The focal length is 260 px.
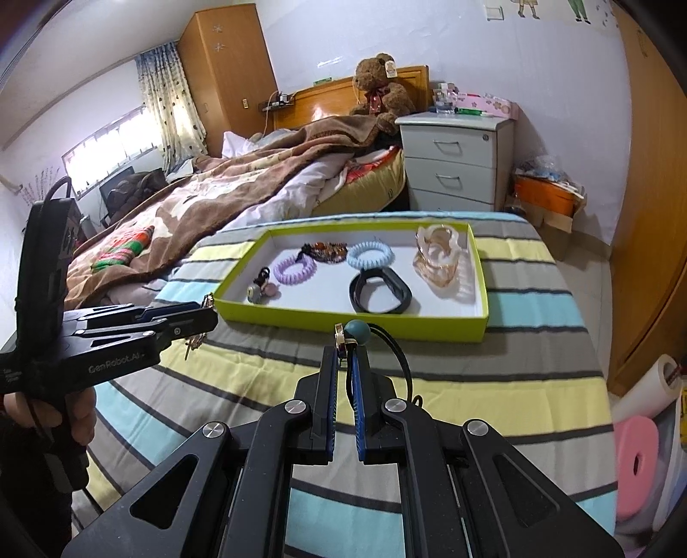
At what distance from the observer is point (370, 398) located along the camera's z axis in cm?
8.0

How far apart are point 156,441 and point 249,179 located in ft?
3.641

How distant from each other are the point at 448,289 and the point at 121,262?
900 millimetres

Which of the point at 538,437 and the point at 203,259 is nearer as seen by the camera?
the point at 538,437

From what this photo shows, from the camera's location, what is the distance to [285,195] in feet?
2.350

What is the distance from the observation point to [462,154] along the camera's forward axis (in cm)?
78.8

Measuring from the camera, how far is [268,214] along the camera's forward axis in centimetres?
67.5

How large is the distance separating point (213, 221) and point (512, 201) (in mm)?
1117

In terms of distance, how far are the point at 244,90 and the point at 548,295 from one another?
242.4 centimetres

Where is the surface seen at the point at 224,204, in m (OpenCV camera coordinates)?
(-0.379, -0.272, 0.768)

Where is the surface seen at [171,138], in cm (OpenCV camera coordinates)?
(-170.4, -149.9, 191.6)

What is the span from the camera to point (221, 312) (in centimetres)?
27.9

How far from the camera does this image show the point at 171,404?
20.7cm

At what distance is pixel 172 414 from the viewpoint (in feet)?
0.652

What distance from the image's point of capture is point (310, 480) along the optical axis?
14.6 centimetres

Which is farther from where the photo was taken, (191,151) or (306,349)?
(191,151)

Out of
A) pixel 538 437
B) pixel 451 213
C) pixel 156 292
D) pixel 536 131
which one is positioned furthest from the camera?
pixel 536 131
